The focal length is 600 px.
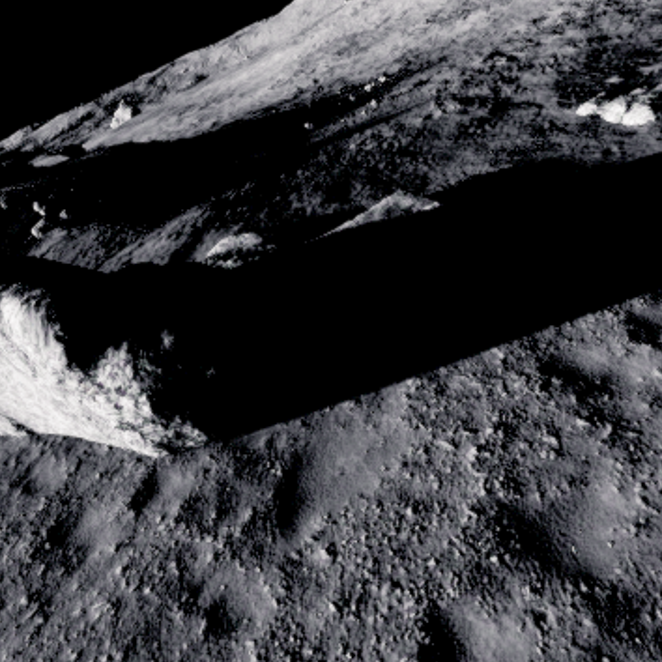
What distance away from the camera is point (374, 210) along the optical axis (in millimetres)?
11393

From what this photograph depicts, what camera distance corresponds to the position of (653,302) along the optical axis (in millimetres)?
6580

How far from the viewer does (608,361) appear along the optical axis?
600 centimetres

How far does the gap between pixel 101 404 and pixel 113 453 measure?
4.05 ft

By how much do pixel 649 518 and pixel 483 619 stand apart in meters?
1.51

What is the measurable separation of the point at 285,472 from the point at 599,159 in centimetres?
827

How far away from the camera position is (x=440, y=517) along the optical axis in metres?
5.05

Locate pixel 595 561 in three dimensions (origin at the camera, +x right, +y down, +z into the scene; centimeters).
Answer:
(198, 173, 414)

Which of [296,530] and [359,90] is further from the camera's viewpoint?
[359,90]

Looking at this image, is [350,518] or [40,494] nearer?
[350,518]

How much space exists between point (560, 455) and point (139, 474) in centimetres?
492

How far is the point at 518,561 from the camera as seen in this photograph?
14.4 ft

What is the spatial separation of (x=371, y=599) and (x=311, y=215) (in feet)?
34.5

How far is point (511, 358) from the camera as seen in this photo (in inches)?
261

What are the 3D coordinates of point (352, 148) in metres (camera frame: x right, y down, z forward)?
(0.74, -5.30, 18.65)

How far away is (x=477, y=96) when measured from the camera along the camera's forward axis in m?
18.8

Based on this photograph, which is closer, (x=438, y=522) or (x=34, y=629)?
(x=438, y=522)

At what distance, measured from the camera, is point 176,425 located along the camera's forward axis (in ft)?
23.0

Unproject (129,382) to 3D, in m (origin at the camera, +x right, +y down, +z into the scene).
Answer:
(-2.17, 0.60, 6.74)

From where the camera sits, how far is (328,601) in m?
4.74

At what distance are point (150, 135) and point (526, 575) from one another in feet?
259

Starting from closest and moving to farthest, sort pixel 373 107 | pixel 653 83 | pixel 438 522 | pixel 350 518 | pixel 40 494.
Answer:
pixel 438 522
pixel 350 518
pixel 40 494
pixel 653 83
pixel 373 107

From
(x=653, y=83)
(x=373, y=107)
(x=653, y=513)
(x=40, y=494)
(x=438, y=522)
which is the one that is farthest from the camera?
(x=373, y=107)
